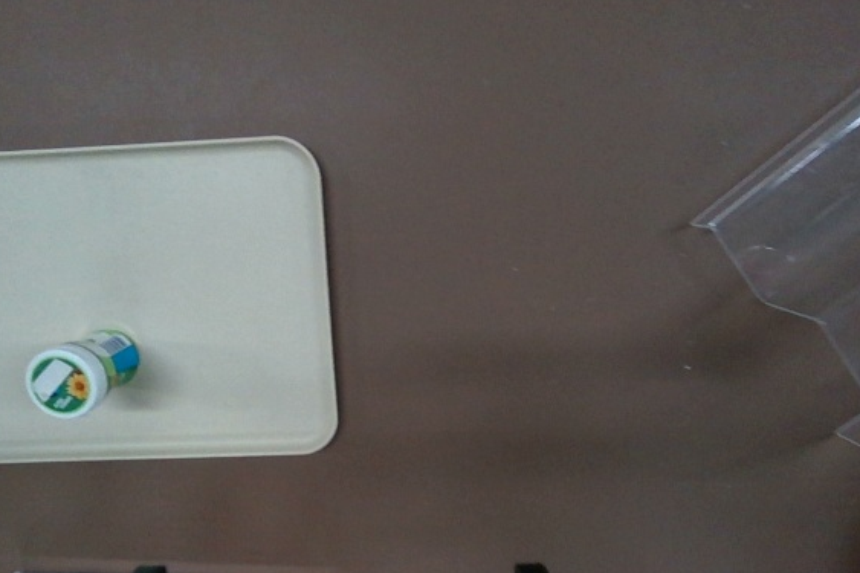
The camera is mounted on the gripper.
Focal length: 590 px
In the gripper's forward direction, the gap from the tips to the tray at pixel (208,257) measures 36 centimetres.
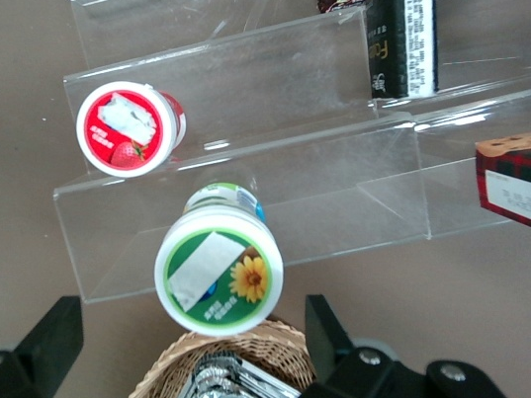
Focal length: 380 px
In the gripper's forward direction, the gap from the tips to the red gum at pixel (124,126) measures 7 centimetres.
